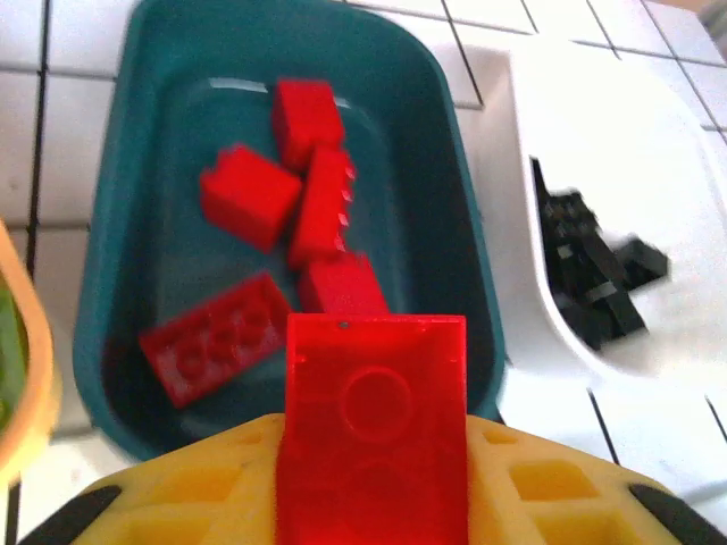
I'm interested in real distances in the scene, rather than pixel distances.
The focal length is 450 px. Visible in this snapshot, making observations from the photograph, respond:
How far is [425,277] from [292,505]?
7.33 inches

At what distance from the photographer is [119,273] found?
0.174m

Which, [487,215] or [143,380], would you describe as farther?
[487,215]

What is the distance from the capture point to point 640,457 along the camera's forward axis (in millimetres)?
272

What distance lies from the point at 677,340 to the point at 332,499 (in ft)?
1.028

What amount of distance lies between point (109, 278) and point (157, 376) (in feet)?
0.155

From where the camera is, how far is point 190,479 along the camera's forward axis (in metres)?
0.071

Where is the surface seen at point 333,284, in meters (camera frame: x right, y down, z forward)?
(-0.013, 0.004, 0.215)

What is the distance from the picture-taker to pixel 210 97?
0.272m

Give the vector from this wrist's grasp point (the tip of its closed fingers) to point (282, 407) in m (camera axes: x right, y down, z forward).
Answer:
(-0.039, 0.029, 0.122)

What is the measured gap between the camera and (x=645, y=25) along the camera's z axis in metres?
0.513

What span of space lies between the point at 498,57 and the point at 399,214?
0.217 metres

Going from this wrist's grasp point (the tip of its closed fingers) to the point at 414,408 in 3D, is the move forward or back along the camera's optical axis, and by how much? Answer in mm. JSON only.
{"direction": "back", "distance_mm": 18}

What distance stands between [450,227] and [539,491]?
171 millimetres

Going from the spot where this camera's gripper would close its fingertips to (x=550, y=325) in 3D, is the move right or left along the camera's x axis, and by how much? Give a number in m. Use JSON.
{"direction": "right", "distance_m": 0.089}

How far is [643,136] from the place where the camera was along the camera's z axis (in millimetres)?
354

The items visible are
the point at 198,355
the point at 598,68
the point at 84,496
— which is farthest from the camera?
the point at 598,68

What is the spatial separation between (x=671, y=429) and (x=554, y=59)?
261mm

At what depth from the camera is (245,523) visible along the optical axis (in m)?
0.057

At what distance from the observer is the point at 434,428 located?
0.075 metres

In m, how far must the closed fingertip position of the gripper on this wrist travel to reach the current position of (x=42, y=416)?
0.108

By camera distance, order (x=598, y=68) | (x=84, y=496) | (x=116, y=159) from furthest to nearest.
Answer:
(x=598, y=68)
(x=116, y=159)
(x=84, y=496)

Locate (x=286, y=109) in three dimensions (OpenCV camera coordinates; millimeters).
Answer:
(-42, -93, 251)

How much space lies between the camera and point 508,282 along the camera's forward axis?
0.821 ft

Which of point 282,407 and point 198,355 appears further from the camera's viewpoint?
point 282,407

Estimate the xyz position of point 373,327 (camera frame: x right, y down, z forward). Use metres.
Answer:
(0.002, 0.009, 0.076)
